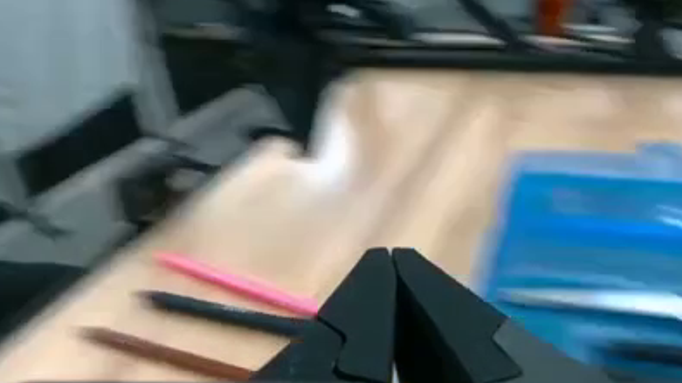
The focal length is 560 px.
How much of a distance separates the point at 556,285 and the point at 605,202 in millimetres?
124

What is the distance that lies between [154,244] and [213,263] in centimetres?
5.9

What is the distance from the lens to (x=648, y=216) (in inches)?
15.81

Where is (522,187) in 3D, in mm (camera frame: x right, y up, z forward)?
(141, 4, 437)

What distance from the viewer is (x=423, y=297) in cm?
8.2

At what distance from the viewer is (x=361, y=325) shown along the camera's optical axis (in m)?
0.073

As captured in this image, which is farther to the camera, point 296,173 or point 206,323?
point 296,173

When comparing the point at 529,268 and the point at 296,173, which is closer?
the point at 529,268

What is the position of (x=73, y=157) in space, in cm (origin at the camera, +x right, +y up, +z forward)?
(-104.2, 13.2, 215.6)

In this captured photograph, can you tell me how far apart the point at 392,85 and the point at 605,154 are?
0.997ft

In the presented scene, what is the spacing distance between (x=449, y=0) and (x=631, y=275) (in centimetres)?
45.7

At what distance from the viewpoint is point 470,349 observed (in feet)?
0.218

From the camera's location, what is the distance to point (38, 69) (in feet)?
6.473

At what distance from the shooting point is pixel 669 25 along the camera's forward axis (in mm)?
618

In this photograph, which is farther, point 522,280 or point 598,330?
point 522,280

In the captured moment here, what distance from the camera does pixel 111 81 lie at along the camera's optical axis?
7.586ft

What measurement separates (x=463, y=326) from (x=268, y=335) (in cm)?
26.9

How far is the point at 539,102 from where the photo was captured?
1.969 feet

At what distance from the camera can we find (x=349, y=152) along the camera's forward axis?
1.750ft

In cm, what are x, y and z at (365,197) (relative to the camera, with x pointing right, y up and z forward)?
(1.9, -0.5, 45.6)

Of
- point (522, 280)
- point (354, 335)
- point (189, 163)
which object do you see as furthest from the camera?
point (189, 163)

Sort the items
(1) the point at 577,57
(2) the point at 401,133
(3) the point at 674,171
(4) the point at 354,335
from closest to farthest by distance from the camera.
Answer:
(4) the point at 354,335, (3) the point at 674,171, (2) the point at 401,133, (1) the point at 577,57

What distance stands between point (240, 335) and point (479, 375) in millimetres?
285
